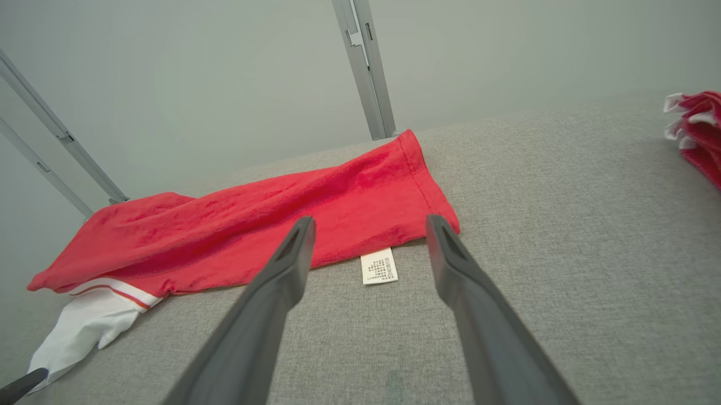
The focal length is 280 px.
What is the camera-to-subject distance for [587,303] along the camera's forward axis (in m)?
0.16

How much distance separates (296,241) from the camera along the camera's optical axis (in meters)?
0.09

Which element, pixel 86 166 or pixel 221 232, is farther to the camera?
pixel 86 166

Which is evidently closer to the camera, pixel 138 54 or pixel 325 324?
pixel 325 324

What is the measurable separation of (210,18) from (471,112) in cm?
67.0

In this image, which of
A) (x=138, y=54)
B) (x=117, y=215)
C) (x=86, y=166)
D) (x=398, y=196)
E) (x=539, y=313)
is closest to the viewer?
(x=539, y=313)

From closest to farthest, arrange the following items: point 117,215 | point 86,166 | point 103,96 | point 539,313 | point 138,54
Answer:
point 539,313
point 117,215
point 138,54
point 103,96
point 86,166

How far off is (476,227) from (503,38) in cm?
56.9

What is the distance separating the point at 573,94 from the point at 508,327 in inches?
30.96

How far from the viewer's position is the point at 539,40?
58.1cm

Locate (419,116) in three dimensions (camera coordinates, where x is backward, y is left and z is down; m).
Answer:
(-0.724, -0.156, -0.224)

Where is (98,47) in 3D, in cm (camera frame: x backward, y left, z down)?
(-71.0, 70.3, -41.8)

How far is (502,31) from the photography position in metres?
0.58

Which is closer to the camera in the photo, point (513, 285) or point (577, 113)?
point (513, 285)

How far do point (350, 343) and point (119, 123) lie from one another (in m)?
1.06

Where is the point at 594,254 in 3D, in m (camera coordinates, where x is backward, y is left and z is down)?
(-0.177, -0.153, 0.034)

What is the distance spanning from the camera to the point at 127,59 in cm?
72.2

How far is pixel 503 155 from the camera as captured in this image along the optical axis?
0.959 ft

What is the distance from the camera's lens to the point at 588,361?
13.6cm

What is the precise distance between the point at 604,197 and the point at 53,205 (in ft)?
4.33

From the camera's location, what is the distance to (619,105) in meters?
0.32

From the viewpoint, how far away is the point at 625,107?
311mm
